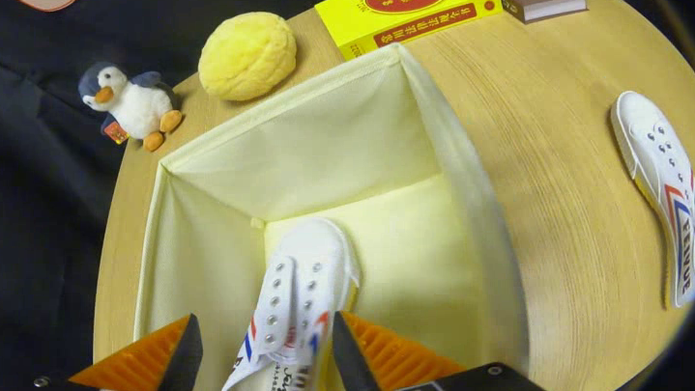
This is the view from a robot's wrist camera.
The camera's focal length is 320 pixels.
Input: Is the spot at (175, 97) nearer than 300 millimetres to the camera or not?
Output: No
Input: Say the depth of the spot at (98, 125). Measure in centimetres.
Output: ~73.0 centimetres
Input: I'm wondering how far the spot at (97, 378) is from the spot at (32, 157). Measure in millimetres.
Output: ~988 millimetres
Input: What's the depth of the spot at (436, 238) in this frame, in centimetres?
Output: ~25.7 centimetres
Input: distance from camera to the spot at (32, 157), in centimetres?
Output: ~57.4 centimetres
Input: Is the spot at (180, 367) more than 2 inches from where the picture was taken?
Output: Yes
